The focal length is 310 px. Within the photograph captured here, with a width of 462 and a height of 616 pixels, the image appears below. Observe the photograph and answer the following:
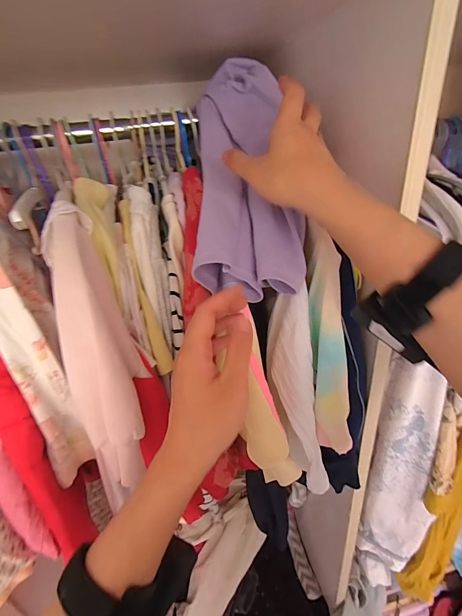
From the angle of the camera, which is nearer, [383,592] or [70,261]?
[70,261]

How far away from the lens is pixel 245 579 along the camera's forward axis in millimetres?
715

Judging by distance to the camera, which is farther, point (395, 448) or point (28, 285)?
point (395, 448)

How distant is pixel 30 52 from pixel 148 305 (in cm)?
47.1

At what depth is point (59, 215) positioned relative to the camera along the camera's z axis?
294 millimetres

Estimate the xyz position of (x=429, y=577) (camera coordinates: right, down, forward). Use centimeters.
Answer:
(37.9, 51.5, 59.3)

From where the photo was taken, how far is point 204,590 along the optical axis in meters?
0.670

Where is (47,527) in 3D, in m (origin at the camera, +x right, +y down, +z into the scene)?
(-0.204, 0.244, 0.346)

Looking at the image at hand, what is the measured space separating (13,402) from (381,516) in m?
0.614

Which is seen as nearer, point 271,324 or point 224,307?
point 224,307

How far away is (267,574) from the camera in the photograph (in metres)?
0.741

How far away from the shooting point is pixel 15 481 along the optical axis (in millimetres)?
329

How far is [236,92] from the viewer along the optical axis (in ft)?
1.298

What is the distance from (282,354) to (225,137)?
0.274 m

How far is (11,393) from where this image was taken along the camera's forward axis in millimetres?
327

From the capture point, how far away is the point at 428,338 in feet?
0.713

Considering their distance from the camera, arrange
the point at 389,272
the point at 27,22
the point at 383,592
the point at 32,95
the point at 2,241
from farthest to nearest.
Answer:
1. the point at 383,592
2. the point at 32,95
3. the point at 27,22
4. the point at 2,241
5. the point at 389,272

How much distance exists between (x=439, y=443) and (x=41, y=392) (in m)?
0.542

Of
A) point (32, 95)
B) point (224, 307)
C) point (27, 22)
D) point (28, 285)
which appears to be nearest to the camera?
point (224, 307)

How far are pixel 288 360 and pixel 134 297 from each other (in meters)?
0.190

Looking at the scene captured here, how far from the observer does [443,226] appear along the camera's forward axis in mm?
420

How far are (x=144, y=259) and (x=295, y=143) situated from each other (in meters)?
0.205

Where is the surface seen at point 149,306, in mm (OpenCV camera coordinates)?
(-97, -2, 373)
